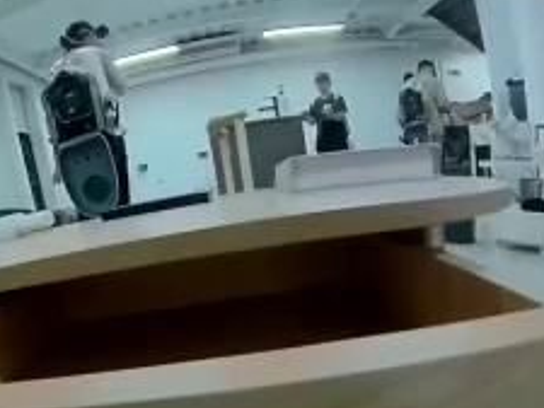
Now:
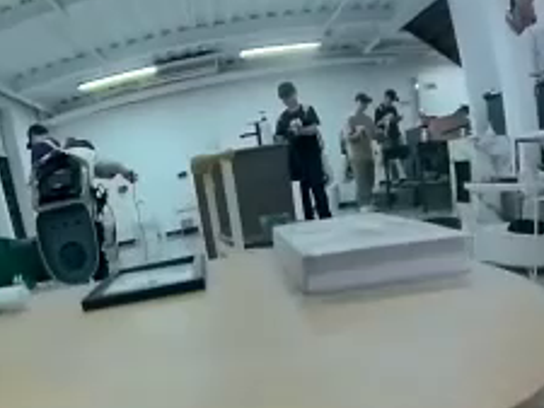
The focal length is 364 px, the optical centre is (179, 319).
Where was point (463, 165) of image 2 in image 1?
[483, 149]
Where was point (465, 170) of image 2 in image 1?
[485, 153]
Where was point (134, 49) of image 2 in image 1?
[156, 28]
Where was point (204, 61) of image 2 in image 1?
[225, 41]
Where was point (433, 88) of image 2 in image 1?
[457, 74]
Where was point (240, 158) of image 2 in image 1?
[256, 126]
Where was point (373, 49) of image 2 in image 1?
[397, 33]
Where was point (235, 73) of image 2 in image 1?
[257, 54]
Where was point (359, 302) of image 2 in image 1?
[334, 190]
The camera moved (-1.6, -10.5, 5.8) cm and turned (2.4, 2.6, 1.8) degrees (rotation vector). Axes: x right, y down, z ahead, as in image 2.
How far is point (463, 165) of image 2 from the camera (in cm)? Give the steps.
Same point in image 1: (483, 149)
Lens distortion: too large to triangulate
Estimated depth: about 289.5 cm
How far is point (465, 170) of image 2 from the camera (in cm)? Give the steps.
Same point in image 1: (485, 153)
Lens distortion: too large to triangulate
Estimated depth: about 289.2 cm
